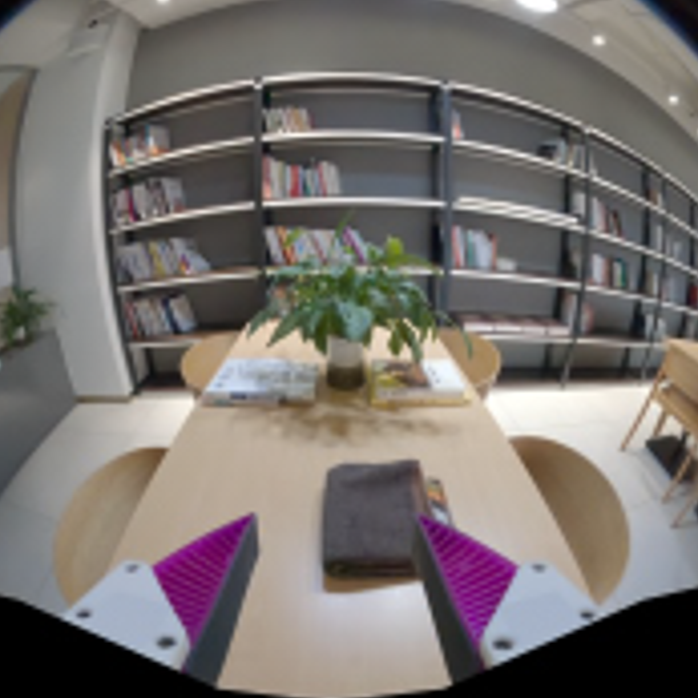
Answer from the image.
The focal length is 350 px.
[request] Can you tell how far the surface at (119, 425) is from the camera?
[reply] 1.96 m.
[request] distance camera the surface at (385, 449)
[reply] 0.64 m.
[request] What is the distance between the camera and the surface at (236, 639)?
[reply] 0.29 m.
[request] Camera distance of the surface at (538, 252)?
[reply] 2.27 m.
[request] Camera-to-surface at (264, 167) range?
[reply] 1.84 m.
[request] What's the camera's distance to the surface at (401, 441)?
[reply] 0.66 m.
[request] For this image, is the surface at (98, 300) less than 0.9 m away from the camera?
[reply] Nope.
[request] What is the direct line distance between the surface at (119, 425) and the surface at (385, 449)?
[reply] 2.10 m.
